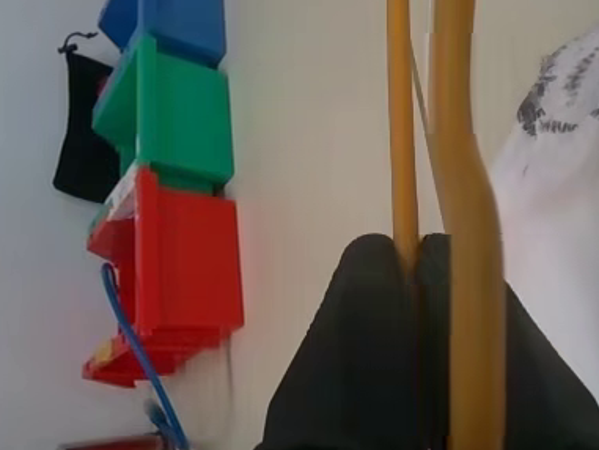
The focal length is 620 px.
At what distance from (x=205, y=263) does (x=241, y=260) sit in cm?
3.1

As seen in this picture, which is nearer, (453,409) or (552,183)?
(453,409)

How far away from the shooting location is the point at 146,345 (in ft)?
1.397

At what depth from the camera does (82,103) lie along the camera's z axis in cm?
65.1

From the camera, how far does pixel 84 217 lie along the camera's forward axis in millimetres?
630

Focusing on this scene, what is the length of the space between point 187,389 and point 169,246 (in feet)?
0.488

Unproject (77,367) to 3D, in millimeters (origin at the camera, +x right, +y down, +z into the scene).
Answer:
(-198, 128, 575)

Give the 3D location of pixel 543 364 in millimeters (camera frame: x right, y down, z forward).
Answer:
(25, 14, 62)

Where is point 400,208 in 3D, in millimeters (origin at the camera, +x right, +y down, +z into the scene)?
(16, -3, 99)

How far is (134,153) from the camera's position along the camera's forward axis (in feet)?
2.048

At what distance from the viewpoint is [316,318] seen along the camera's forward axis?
73mm

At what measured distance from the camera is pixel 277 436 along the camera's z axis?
61mm

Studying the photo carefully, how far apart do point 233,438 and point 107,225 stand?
198mm

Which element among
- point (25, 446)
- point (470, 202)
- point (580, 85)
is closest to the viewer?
point (470, 202)

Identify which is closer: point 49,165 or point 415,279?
point 415,279

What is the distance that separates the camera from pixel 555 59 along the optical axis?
7.47 inches

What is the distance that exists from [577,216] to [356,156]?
169 millimetres

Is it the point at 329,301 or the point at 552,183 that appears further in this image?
the point at 552,183

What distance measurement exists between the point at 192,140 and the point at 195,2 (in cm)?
14.5

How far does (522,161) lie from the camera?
203 mm

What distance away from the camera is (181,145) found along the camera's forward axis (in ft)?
1.598

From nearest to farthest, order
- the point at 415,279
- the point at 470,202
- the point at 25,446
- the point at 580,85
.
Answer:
the point at 470,202, the point at 415,279, the point at 580,85, the point at 25,446

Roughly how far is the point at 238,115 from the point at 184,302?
0.168 meters
